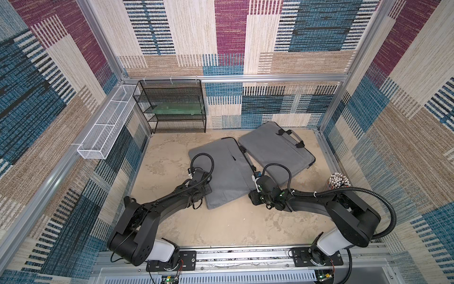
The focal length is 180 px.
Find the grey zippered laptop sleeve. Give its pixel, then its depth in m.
(233, 178), 0.962 m
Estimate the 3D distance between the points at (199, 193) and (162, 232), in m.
0.32
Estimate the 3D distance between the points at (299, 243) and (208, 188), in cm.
47.2
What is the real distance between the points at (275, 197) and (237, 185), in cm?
25.3
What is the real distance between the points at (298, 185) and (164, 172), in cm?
74.8
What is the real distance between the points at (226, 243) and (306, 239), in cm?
35.9
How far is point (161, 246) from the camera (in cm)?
56.8
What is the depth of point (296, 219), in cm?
85.8
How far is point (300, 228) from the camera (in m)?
0.83
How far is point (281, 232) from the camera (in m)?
0.82
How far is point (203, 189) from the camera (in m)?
0.80
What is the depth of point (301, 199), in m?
0.59
